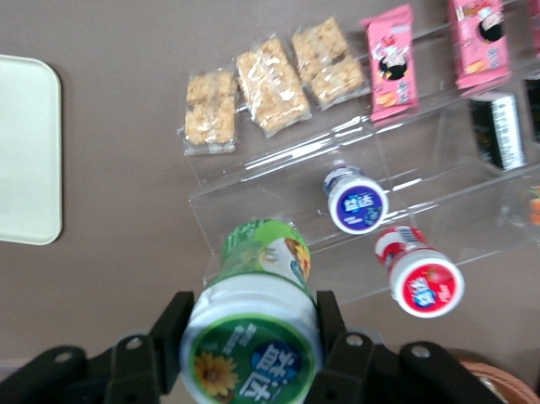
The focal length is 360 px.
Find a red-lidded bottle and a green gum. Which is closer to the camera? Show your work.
Red-lidded bottle: at (423, 278), depth ~ 28.8 cm
Green gum: at (255, 325), depth ~ 12.4 cm
Compare the depths: 12.4 < 28.8
Closer: green gum
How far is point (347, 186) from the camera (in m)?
0.34
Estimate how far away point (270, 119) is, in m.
0.44
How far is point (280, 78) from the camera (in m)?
0.44
